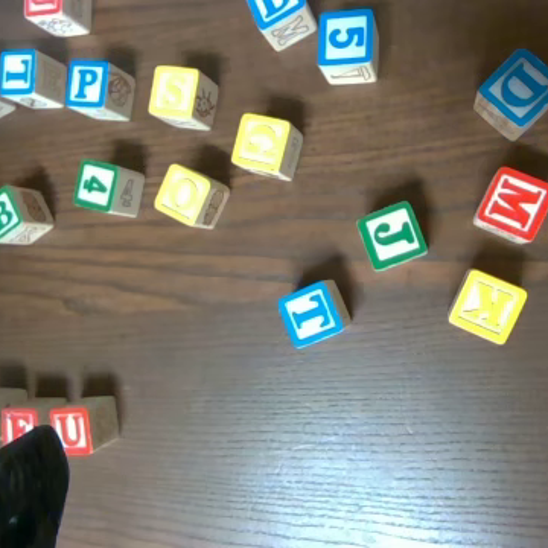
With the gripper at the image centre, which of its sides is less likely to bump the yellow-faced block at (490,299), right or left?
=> left
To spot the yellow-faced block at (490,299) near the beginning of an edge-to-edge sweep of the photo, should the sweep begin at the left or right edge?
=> right
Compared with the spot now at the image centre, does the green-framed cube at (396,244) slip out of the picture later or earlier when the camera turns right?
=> later
